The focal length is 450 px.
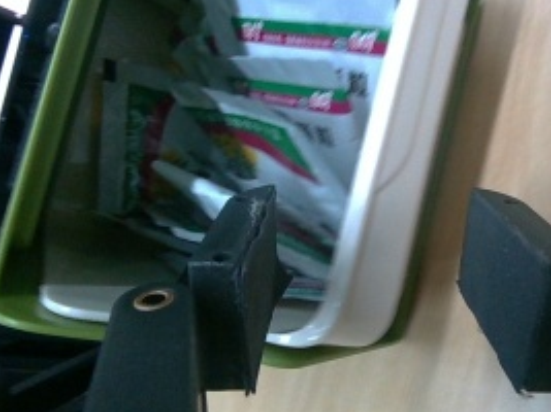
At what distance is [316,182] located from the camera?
0.136 meters

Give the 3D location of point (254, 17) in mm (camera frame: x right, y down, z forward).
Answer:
(-6, -59, 141)

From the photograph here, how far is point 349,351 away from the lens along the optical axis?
0.126 meters

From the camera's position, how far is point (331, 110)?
13.1 centimetres

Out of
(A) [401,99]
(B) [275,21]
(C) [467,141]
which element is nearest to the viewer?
(A) [401,99]

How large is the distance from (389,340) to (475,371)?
0.032m

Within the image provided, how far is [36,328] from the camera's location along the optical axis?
3.88 inches

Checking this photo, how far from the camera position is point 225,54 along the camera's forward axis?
154mm

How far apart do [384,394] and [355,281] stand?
0.085 m

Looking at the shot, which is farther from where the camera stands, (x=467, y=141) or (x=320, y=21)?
(x=467, y=141)

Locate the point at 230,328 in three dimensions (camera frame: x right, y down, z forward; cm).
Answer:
(-0.7, 2.0, 7.6)

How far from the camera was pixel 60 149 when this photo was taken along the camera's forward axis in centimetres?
11.2

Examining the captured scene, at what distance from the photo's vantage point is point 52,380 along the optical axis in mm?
70

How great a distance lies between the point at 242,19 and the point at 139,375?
11.9cm

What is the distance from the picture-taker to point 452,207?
16.0 cm

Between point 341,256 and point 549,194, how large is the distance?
7.2 centimetres

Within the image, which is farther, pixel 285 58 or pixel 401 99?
pixel 285 58

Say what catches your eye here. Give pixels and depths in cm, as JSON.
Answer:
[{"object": "open green tin", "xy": [25, 219], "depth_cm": 11.0}, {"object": "paper sachets", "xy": [287, 159], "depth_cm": 13.9}]
